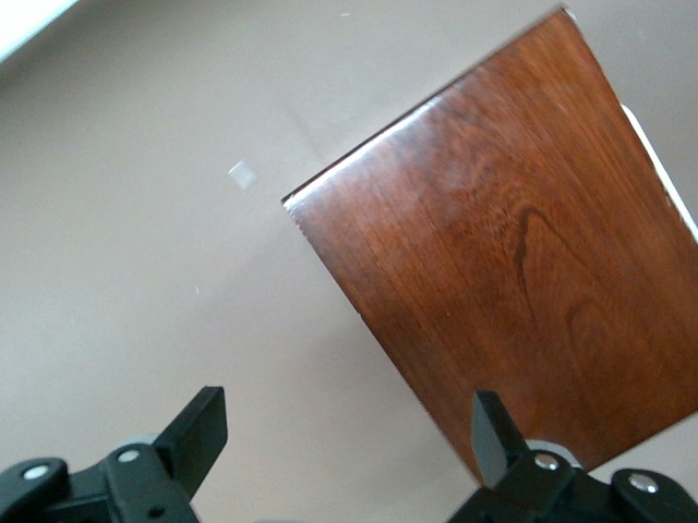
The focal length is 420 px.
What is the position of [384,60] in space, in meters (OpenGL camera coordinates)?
(0.039, 0.249, -0.509)

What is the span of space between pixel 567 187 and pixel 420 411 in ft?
1.187

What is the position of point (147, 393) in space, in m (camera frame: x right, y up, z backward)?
(-0.285, -0.178, -0.585)

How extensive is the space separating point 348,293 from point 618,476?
25.8 centimetres

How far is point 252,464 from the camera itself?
0.595 meters

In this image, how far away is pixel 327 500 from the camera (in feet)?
1.962

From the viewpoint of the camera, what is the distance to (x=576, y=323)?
13.44 inches

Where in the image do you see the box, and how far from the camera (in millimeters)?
(524,251), 334 millimeters

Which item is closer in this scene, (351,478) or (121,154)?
(121,154)

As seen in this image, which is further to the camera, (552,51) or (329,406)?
(329,406)

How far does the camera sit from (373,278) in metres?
0.342

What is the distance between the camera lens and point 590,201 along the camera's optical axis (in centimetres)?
32.6

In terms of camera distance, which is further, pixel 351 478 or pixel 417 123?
pixel 351 478

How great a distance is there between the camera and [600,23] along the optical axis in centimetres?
49.4

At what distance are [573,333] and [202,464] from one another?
310 millimetres

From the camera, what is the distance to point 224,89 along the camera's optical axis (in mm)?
518

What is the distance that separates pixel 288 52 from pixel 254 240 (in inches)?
9.20

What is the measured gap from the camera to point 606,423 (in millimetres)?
355
